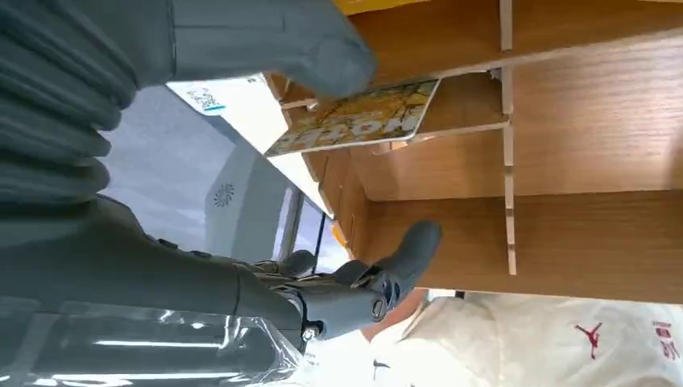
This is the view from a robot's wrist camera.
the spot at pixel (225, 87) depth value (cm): 26.1
